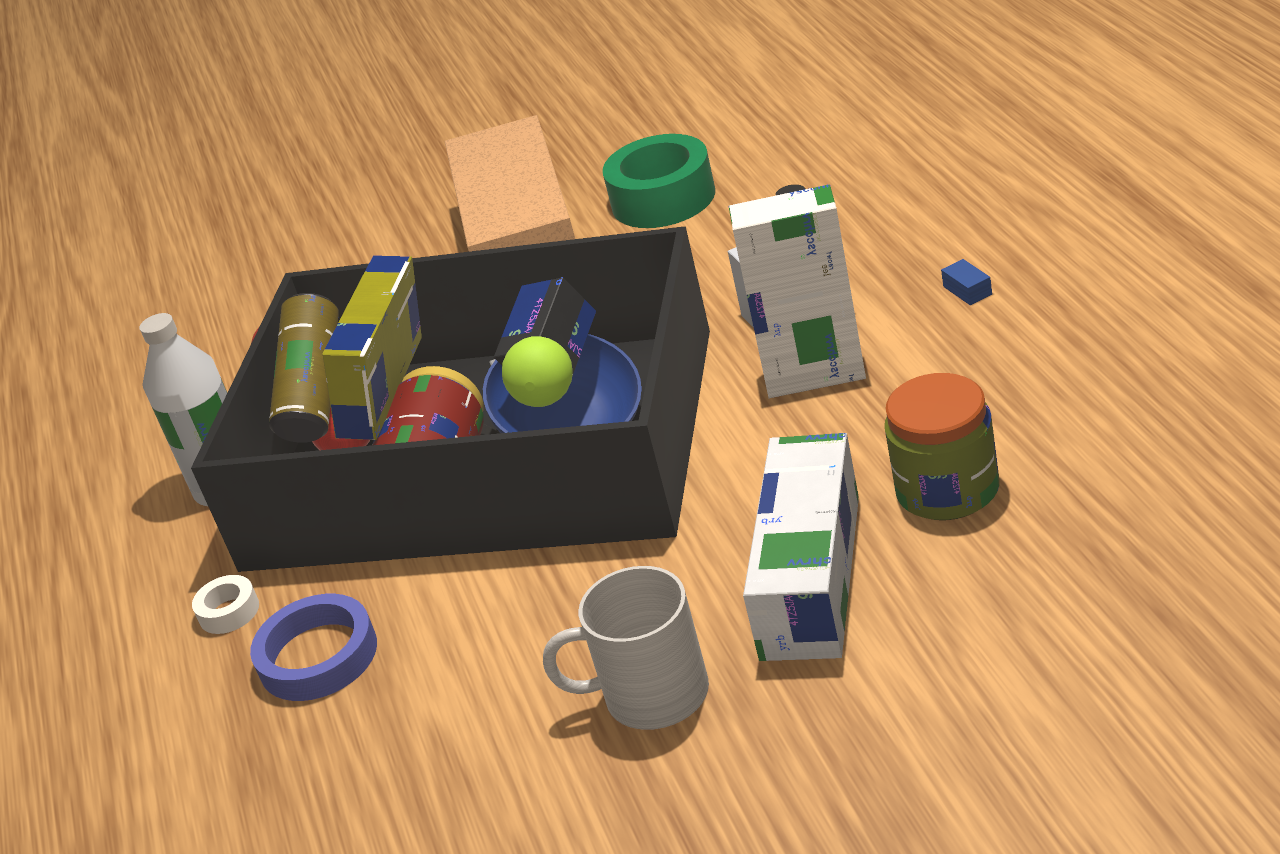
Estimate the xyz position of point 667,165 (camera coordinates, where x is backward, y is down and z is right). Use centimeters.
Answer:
(-205.5, -28.5, 3.0)

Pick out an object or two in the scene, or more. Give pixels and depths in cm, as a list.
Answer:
- box [372,347]: 160.8 cm

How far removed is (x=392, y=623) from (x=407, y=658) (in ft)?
0.161

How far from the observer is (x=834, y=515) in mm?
1456

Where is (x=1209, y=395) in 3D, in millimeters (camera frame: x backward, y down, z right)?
(-1586, -26, 479)

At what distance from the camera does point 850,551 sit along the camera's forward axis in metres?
1.511

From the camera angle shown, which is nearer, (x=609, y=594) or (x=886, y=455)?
(x=609, y=594)

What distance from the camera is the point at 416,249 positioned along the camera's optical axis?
2.066 m

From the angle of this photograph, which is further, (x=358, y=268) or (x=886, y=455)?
(x=358, y=268)

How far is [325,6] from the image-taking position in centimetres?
267.1

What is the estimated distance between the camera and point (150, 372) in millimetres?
1690

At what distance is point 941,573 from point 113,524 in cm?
78.9

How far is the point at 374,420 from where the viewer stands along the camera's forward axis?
1624mm

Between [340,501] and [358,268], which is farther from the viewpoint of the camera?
[358,268]

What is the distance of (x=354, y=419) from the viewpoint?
162.2 centimetres

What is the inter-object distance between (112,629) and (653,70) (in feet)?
3.301

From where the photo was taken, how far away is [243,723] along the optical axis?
151.7 cm

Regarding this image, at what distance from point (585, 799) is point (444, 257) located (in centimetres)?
62.3
